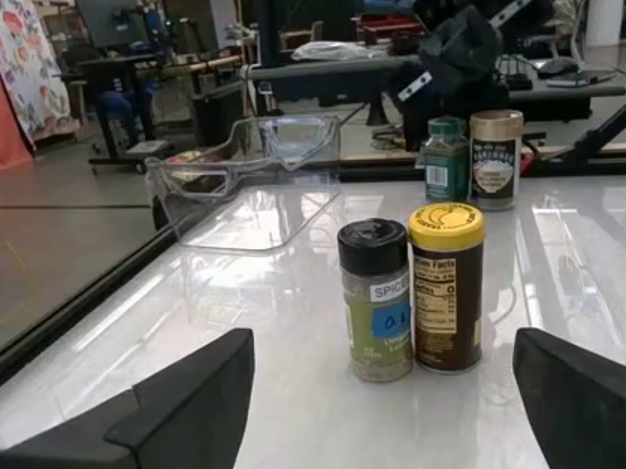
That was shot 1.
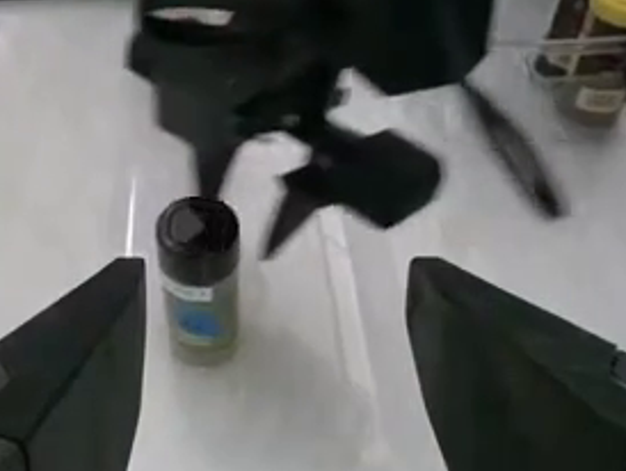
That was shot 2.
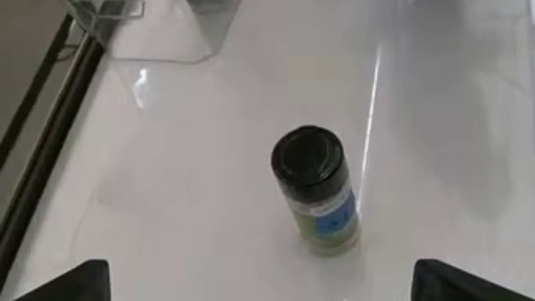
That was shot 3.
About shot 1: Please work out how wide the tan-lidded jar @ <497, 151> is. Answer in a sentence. It's about 5.5 centimeters across.
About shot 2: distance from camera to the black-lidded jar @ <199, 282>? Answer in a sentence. The depth is 38.0 centimeters.
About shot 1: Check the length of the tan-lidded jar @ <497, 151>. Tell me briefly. Estimated 11.7 centimeters.
